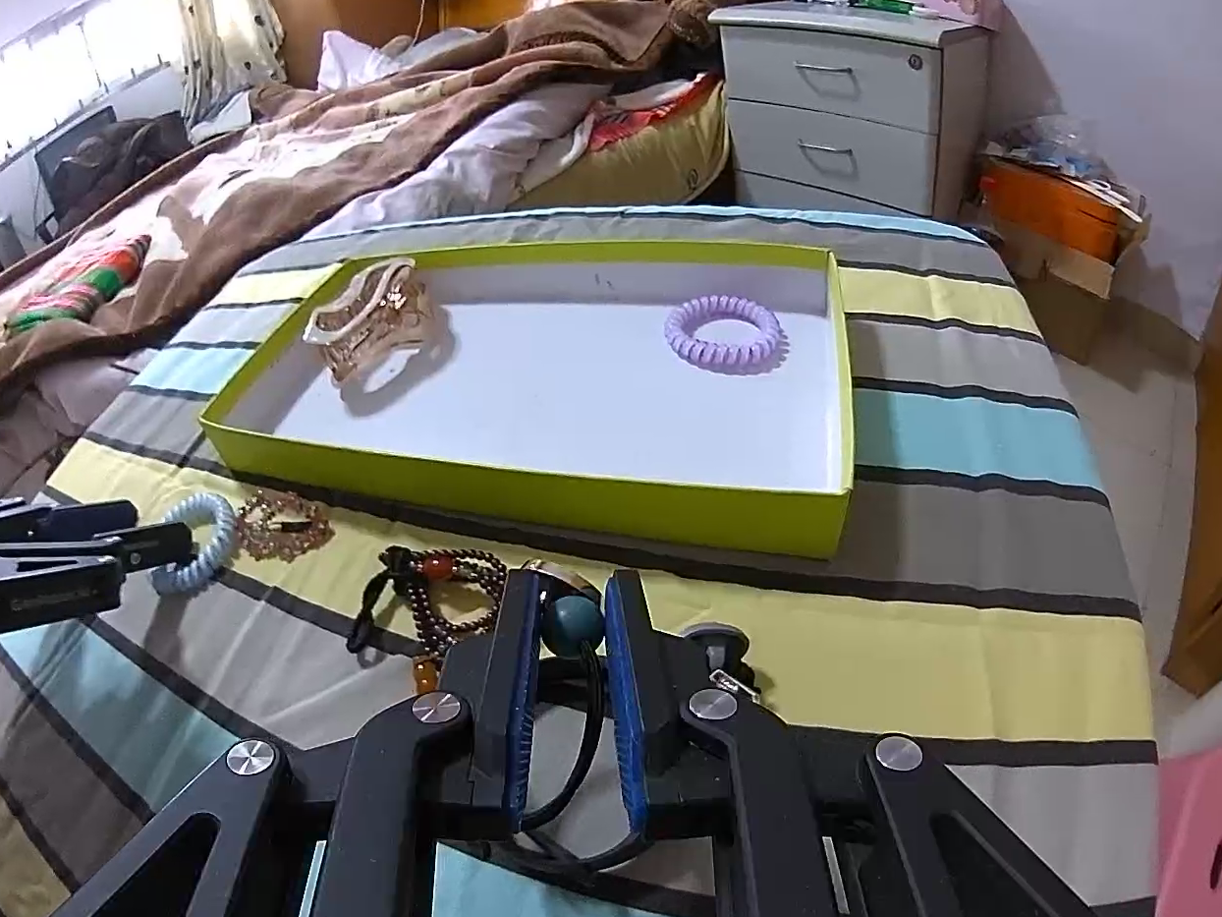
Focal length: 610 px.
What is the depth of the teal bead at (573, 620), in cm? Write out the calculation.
True size ~ 1.3 cm
Opposite edges: (573, 595), (573, 657)
Size in pixels = 657 - 595 = 62 px
Depth = focal length * true size / size in pixels = 610 * 1.3 / 62 = 12.8 cm
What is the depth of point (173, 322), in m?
0.576
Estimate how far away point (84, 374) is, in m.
0.512
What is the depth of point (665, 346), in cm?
27.4
